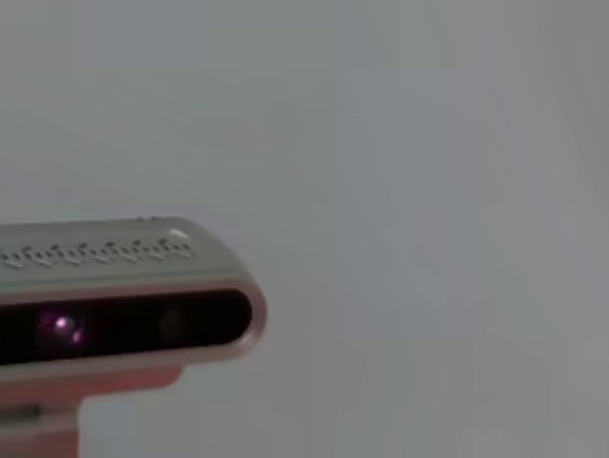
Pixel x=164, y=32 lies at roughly 93.8 cm from the camera.
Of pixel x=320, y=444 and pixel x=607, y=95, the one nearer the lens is pixel x=607, y=95.
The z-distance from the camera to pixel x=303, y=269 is 86.8 cm.
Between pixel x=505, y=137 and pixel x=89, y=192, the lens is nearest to pixel x=505, y=137.
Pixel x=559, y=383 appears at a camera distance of 70.5 cm.
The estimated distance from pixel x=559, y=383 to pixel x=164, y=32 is 40.6 cm.
